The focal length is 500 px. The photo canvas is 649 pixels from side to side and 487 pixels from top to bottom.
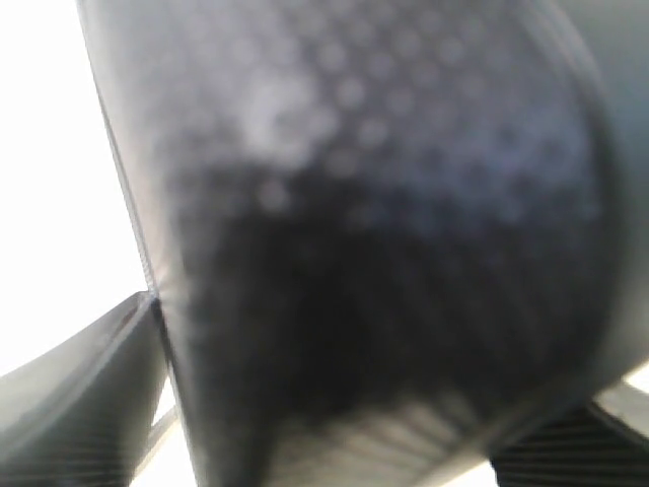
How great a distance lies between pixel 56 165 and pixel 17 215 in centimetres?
5.0

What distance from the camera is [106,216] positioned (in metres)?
0.33

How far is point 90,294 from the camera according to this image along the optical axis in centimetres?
31.6

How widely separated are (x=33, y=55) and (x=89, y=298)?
246mm

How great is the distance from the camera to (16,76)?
43.9 cm

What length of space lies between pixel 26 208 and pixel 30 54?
146 mm

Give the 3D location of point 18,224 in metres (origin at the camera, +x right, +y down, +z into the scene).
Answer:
(-0.230, 0.003, 0.382)

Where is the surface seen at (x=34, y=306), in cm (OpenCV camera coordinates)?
(-19.4, 5.8, 34.0)

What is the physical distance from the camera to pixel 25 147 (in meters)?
0.41

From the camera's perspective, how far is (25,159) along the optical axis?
1.331 ft

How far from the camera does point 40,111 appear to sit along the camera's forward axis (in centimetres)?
41.4

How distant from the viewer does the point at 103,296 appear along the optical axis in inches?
12.18

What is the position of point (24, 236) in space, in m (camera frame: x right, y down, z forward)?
(-0.220, 0.012, 0.372)

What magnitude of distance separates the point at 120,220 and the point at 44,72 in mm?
190

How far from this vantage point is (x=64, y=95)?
40.2cm

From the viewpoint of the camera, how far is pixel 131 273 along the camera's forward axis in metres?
0.30
